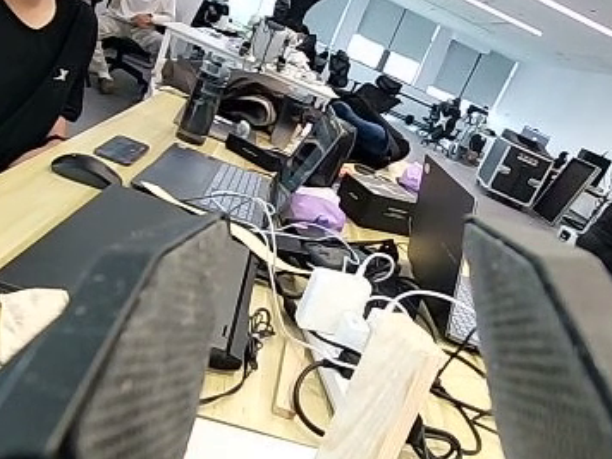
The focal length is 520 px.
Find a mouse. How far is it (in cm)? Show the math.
Position in the image: (81, 167)
Edge pixels: (55, 159), (120, 181)
Apparent size = sqrt((120 - 55)^2 + (181 - 159)^2) = 69 px
Physical size: about 10.8 cm
Distance from the camera = focal length * physical size / apparent size = 520 * 10.8 / 69 = 81.4 cm
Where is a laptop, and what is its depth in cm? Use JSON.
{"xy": [200, 179], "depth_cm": 106.6}
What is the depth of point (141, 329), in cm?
6.5
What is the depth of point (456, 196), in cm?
89.6
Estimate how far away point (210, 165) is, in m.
1.178
